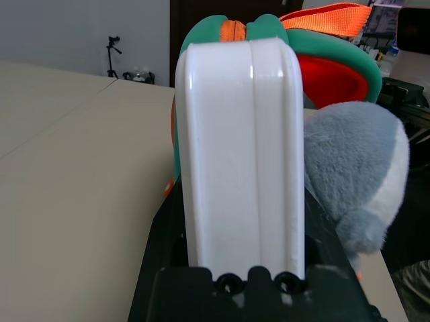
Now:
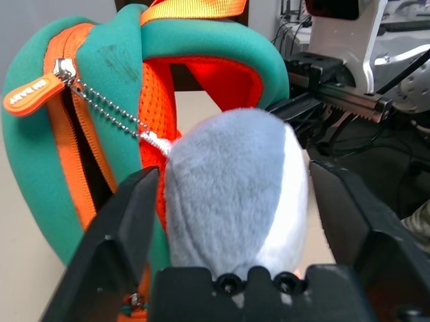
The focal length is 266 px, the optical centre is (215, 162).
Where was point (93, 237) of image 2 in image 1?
on the gripper
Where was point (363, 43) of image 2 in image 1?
out of view
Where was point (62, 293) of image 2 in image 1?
on the gripper
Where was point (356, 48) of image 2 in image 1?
out of view
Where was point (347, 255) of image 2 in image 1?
on the gripper
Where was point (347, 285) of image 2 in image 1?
on the gripper
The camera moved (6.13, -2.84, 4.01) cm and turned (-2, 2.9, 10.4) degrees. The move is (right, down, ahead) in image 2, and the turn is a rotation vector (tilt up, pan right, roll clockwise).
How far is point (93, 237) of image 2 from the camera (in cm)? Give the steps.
In image 1: it moves with the camera, so can't triangulate
Depth ≈ 7.6 cm
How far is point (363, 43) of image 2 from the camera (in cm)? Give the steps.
In image 1: out of view, so can't triangulate
Depth ≈ 19.2 cm
